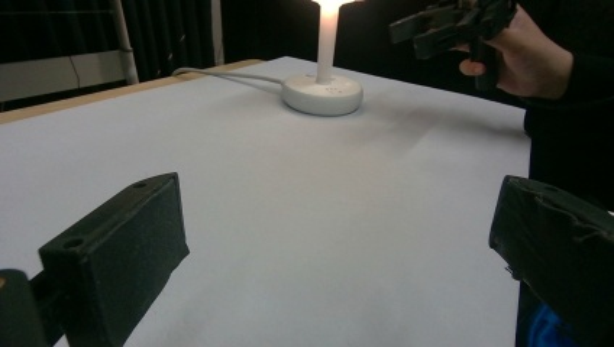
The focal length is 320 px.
Find the distance between pixel (345, 117) and the camera. In metres, please. Round it.

0.43 m.

Does pixel (327, 28) lie beyond 0.2 m of the camera? (Y/N)

Y.

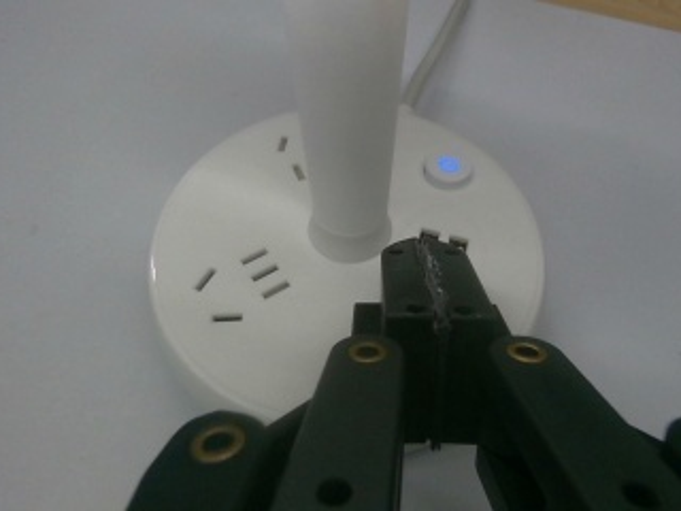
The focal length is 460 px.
Find the distance between pixel (75, 122) and the camera. In metres, please. Round it.

0.21 m.

Does pixel (641, 390) lie beyond 0.09 m of the camera? (Y/N)

Y.

